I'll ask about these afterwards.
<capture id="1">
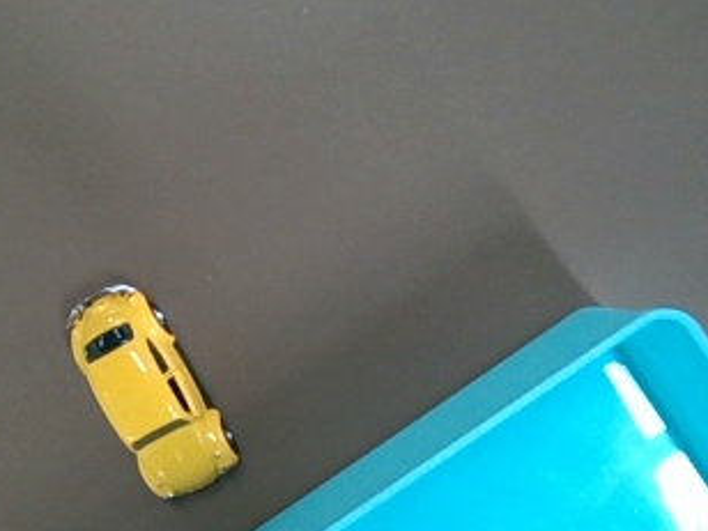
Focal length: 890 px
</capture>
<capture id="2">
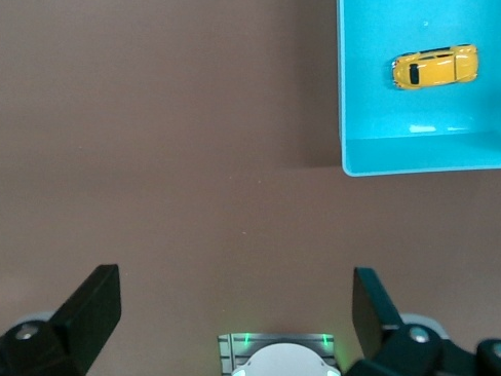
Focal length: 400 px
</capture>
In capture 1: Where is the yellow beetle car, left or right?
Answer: Left.
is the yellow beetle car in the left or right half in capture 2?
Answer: Right.
